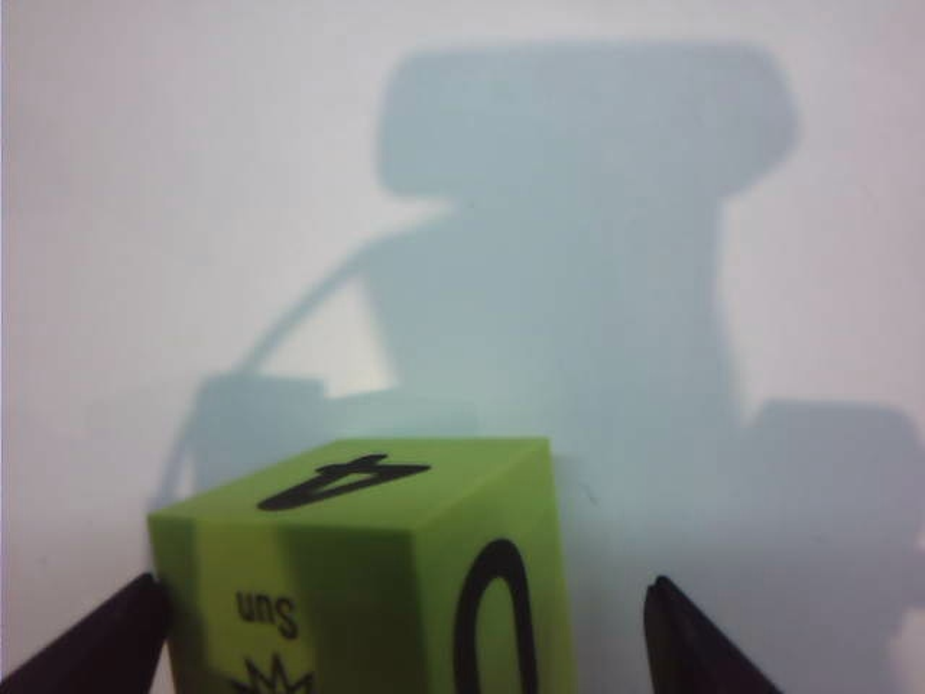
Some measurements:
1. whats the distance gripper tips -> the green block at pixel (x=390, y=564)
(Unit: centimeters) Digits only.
1.4
